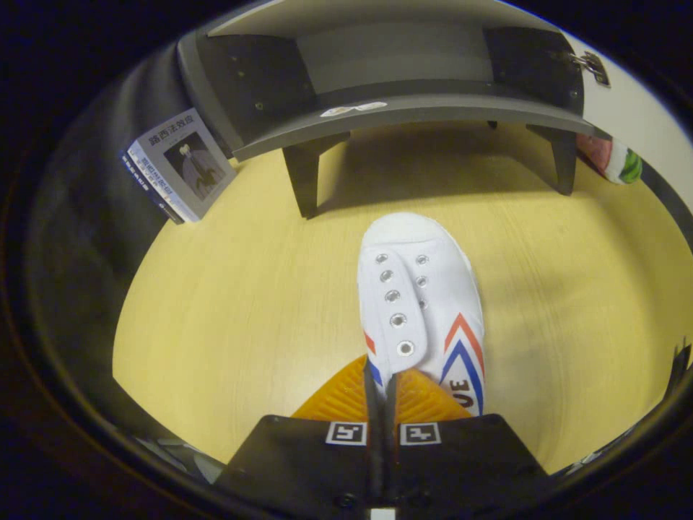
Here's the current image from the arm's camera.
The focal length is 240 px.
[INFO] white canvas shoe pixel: 421,303
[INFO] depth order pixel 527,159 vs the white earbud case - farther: Not visible
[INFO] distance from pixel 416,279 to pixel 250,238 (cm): 22.9
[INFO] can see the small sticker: YES
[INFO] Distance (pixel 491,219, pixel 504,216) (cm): 1.6
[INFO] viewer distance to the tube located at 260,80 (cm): Not in the image
